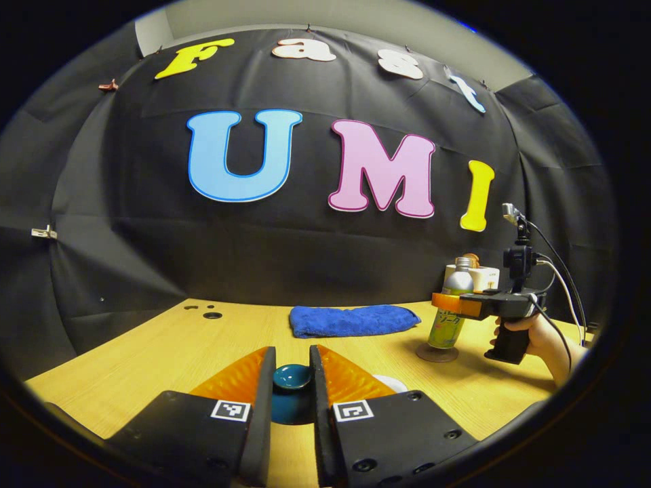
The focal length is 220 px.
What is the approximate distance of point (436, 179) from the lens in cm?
65.7

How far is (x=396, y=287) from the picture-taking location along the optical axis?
712 mm

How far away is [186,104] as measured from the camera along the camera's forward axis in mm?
451

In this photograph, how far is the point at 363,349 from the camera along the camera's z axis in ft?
1.325

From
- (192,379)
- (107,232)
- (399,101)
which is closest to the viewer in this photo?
(192,379)

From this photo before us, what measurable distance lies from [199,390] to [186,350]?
0.351m

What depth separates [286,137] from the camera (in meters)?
0.544

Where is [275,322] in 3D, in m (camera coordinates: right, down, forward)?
(-0.130, 0.242, 0.544)

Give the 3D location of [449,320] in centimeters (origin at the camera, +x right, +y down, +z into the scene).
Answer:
(23.2, 15.2, 32.6)

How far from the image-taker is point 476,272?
55.6 cm

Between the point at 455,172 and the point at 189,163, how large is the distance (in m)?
0.889

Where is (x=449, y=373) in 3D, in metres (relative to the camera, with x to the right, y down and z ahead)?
(0.228, 0.244, 0.266)

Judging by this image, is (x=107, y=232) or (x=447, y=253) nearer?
(x=107, y=232)

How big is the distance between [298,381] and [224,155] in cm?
60.9

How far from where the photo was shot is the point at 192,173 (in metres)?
0.492

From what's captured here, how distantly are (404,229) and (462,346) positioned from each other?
43.5 cm

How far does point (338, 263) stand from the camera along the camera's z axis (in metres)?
0.656

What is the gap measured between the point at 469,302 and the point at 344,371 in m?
0.262

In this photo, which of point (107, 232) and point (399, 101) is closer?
point (107, 232)

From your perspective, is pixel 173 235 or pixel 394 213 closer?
pixel 173 235

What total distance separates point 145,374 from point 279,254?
49.1 centimetres

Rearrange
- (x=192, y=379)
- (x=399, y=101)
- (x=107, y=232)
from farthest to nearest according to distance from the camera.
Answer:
1. (x=399, y=101)
2. (x=107, y=232)
3. (x=192, y=379)

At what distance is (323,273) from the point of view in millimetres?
655
